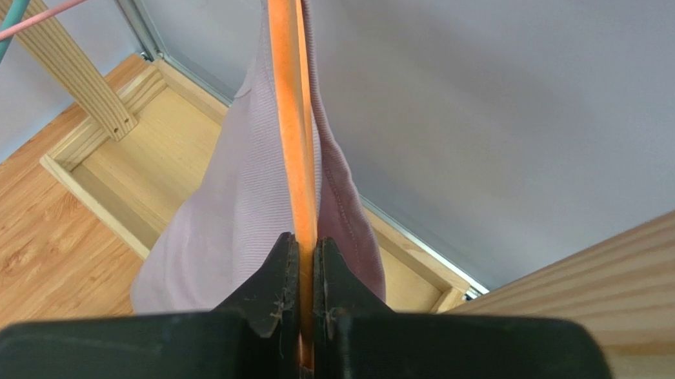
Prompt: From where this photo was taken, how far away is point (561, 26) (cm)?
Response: 25.5 centimeters.

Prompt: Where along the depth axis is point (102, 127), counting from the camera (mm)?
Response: 599 millimeters.

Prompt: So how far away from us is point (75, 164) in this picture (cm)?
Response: 60.2 centimeters.

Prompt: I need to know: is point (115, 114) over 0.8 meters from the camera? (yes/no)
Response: No.

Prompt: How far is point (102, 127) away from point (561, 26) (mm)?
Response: 594 millimeters.

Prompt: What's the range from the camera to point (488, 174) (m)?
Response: 0.403 meters.

